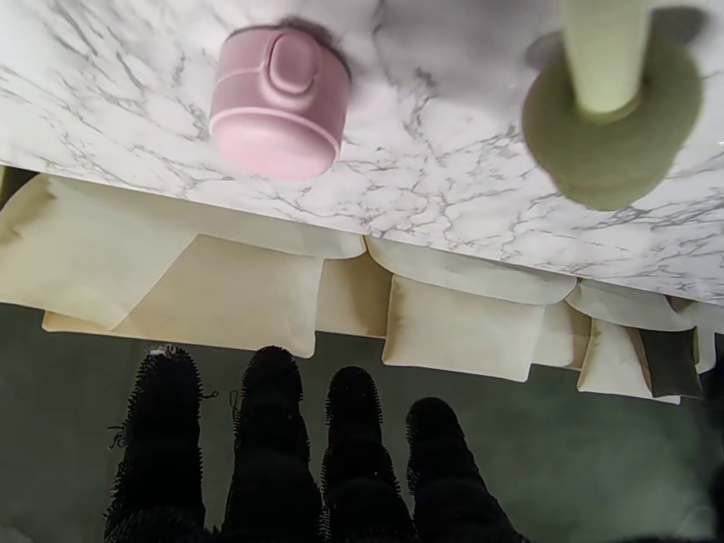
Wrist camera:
Camera distance of the ringed pink cap at (280, 99), in metres? No need to be exact. Number only.
0.17

Across, is the ringed pink cap at (280, 99) bigger than 0.039m? Reply YES or NO.
YES

